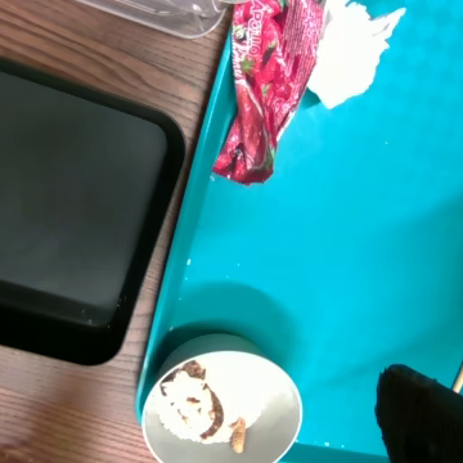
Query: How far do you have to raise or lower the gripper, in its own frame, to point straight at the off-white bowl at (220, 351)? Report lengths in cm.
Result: down by 14.2 centimeters
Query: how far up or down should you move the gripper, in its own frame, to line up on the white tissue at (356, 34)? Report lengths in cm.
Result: up by 7.0 centimeters
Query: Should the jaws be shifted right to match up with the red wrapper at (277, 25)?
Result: yes
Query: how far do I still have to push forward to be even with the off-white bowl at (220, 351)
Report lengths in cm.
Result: 16.8 centimeters
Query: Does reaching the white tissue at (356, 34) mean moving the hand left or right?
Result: right
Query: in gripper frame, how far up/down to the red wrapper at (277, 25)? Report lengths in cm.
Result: up by 7.4 centimeters
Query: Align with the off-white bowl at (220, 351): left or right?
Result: right
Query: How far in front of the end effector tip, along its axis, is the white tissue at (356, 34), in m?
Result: 0.208 meters
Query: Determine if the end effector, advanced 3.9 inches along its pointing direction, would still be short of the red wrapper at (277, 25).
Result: yes
